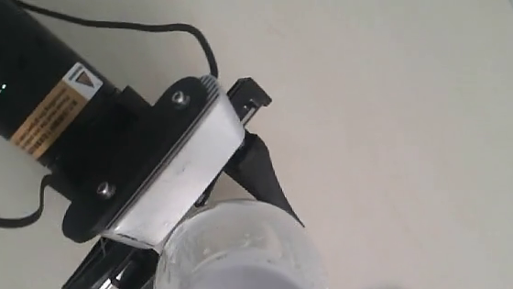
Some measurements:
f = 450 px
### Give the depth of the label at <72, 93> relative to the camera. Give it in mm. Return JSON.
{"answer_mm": 226}

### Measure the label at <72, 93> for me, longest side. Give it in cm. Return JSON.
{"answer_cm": 5.2}

